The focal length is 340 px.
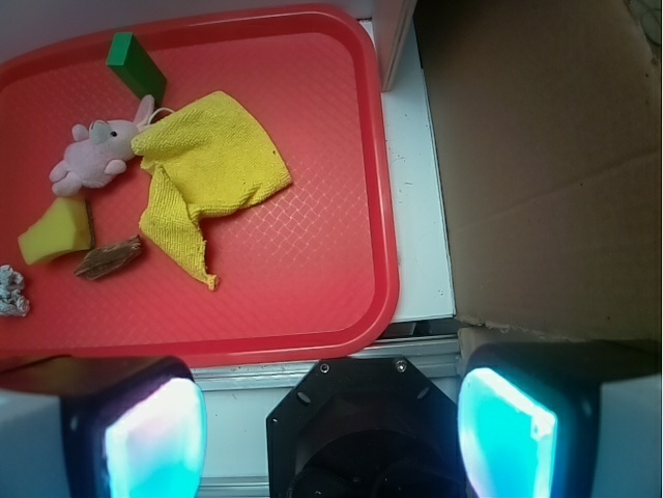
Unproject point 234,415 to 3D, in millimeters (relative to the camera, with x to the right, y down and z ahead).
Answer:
(-67, 135, 281)

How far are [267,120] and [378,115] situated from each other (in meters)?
0.096

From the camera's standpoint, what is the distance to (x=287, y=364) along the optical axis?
0.282 metres

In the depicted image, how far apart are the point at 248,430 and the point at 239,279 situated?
0.125m

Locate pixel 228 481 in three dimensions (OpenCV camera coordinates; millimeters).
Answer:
(-73, 192, 276)

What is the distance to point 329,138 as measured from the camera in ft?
0.967

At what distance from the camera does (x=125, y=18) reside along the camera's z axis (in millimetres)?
290

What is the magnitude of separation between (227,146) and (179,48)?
11.2cm

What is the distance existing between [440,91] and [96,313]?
34.0cm

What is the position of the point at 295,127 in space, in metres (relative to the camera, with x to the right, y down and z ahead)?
(-0.017, -0.110, 0.296)

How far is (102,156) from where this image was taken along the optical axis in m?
0.268

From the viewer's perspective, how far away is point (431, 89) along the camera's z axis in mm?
282

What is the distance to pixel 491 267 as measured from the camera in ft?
0.721

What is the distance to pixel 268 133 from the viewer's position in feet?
0.971

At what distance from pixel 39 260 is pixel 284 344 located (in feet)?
0.701

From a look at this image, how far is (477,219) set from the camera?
0.233m

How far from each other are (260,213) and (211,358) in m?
0.126

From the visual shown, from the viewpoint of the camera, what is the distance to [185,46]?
0.999 feet
